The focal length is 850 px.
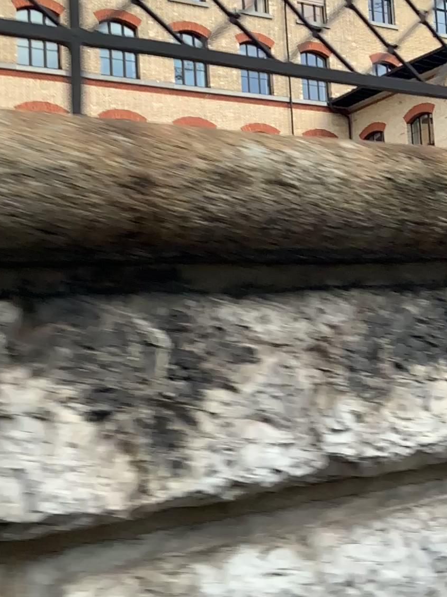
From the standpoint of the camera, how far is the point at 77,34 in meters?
1.35

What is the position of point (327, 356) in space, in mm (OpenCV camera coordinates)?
(176, 98, 1436)

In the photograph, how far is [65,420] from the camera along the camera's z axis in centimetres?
120

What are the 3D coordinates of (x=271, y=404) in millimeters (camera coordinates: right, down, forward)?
(77, 168, 1362)

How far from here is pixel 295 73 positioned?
61.1 inches

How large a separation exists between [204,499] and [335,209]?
0.50 metres

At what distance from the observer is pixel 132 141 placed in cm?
119

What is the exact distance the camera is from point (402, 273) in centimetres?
161

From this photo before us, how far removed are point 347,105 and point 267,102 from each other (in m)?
0.20

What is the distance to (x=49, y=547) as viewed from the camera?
1.27 m

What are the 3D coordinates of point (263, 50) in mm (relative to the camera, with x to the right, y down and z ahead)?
(73, -456, 1524)

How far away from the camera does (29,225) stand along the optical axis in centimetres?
114

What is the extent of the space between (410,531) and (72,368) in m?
0.68

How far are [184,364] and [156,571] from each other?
302mm

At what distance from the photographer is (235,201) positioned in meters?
1.26

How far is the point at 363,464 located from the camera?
1.46 metres
